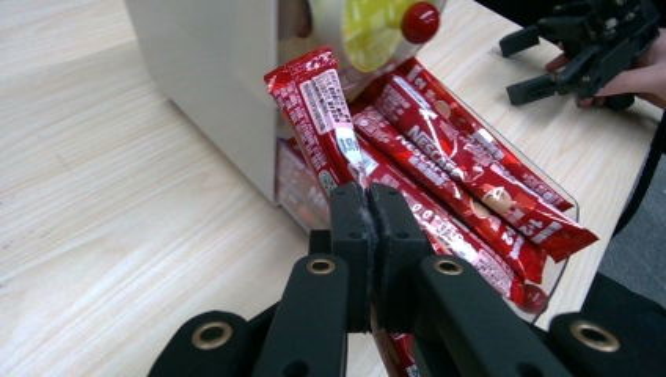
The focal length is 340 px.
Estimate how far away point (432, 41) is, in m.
0.410
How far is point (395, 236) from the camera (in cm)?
7.9
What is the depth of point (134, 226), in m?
0.219
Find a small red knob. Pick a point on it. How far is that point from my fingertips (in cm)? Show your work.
Where the fingertips would meet: at (362, 211), depth: about 11.4 cm
Small red knob: at (420, 27), depth: about 14.8 cm
Ahead = object depth - fingertip depth = 14.8 - 11.4 = 3.4 cm
Right of the fingertips: about 2.8 cm
Down from the fingertips: about -7.8 cm
Distance = sqrt(ahead^2 + right^2 + down^2) = sqrt(3.4^2 + 2.8^2 + (-7.8)^2) = 9.0 cm
